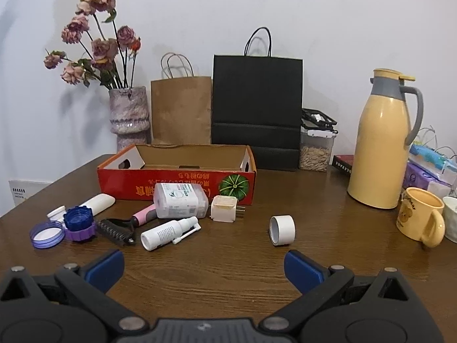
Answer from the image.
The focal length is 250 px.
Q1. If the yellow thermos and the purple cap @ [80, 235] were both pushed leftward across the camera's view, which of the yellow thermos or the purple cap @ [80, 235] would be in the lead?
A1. the purple cap

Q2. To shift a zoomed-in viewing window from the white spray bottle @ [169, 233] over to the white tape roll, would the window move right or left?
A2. right

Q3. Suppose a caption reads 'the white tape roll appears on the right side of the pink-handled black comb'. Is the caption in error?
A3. no

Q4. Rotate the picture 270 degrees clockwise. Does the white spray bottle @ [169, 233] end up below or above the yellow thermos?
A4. below

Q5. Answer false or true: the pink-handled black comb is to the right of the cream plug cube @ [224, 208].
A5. false

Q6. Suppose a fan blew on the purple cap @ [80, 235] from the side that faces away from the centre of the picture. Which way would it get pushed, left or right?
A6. right

